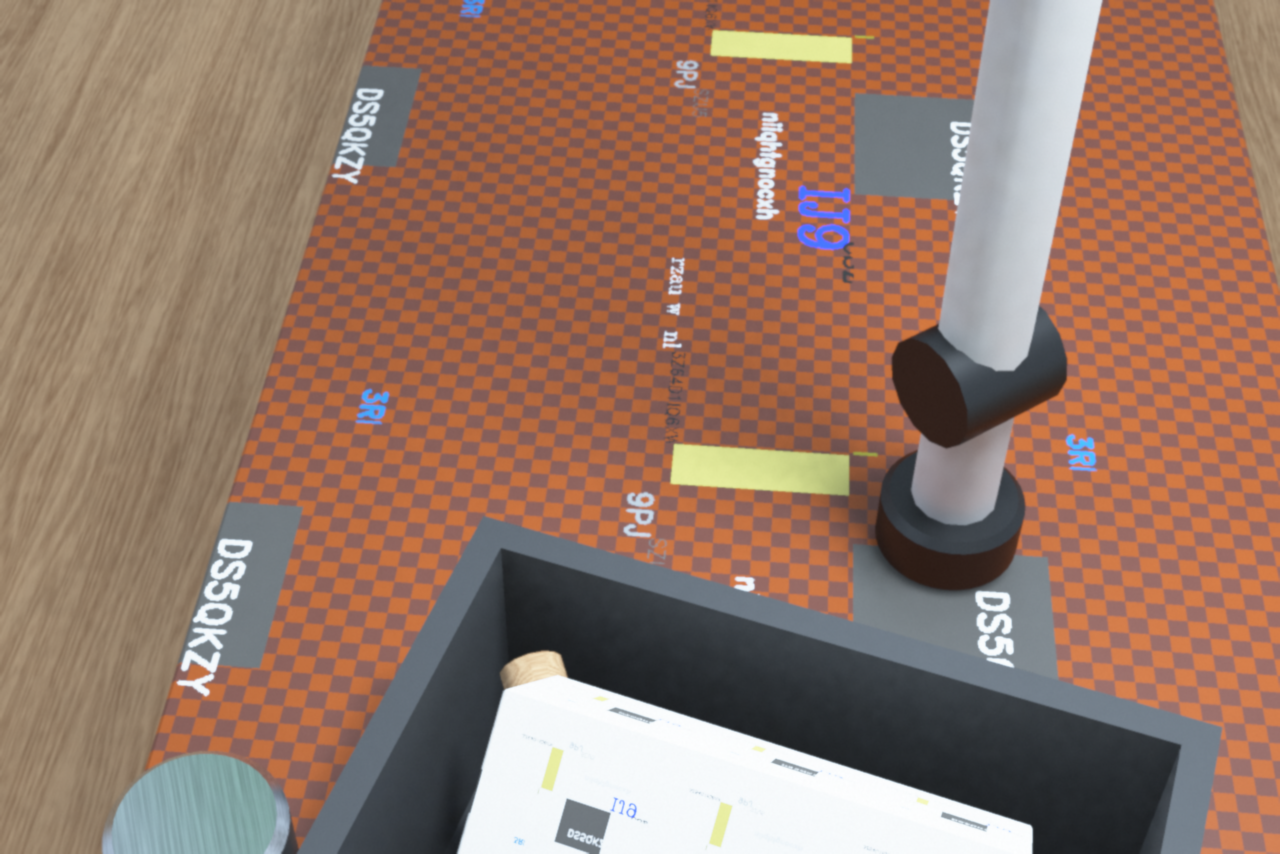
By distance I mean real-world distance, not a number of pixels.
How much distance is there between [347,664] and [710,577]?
0.580 ft

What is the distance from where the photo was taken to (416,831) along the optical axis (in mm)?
747

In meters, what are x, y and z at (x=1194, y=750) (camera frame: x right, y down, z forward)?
(0.205, 0.120, 0.694)

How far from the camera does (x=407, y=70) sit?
3.871 ft

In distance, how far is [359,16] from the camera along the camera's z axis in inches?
101.32

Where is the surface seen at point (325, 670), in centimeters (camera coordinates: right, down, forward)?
(-14.5, 11.2, 86.2)

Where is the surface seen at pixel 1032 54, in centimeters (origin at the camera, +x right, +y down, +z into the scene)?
(14.5, -13.7, 69.0)

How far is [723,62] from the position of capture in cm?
118.9

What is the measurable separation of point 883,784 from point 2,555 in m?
1.439

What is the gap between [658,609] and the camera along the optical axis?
750 mm

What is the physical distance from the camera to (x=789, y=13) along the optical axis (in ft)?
4.024

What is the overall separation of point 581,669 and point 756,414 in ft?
0.742

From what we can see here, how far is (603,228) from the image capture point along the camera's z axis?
107.7cm

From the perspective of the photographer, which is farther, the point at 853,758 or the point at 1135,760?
the point at 853,758

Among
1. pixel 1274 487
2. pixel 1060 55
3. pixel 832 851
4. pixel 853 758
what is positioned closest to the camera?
pixel 832 851

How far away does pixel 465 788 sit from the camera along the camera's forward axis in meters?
0.799

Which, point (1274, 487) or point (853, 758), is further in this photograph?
point (1274, 487)

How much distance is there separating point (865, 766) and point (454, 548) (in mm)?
243

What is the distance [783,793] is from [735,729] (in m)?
0.162

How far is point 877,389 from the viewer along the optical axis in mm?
990

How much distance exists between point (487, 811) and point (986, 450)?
12.24 inches

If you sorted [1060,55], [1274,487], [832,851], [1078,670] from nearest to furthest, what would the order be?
[832,851], [1060,55], [1078,670], [1274,487]

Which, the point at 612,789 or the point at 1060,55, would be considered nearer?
the point at 612,789
